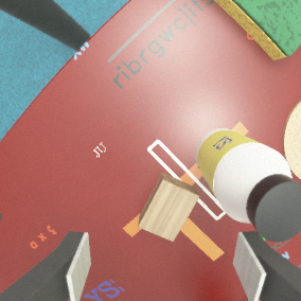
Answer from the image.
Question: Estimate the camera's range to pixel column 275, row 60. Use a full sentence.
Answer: Along the camera's viewing axis, pixel column 275, row 60 is 21.9 cm out.

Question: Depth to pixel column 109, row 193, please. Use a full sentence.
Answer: Along the camera's viewing axis, pixel column 109, row 193 is 24.4 cm out.

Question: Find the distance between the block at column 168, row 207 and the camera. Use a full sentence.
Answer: The block at column 168, row 207 lies at roughly 22.1 cm from the camera.

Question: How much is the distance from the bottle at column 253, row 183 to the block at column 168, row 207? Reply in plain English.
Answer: Straight-line distance, the bottle at column 253, row 183 to the block at column 168, row 207: 10.6 cm.

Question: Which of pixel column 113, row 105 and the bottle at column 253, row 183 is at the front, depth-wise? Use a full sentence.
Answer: Of pixel column 113, row 105 and the bottle at column 253, row 183, the shallower in depth is the bottle at column 253, row 183.

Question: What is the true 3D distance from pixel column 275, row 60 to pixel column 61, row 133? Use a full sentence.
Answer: Taking depth into account, pixel column 275, row 60 and pixel column 61, row 133 are 20.2 cm apart.

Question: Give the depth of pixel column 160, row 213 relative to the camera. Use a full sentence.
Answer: The estimated depth of pixel column 160, row 213 from the camera is 22.2 cm.

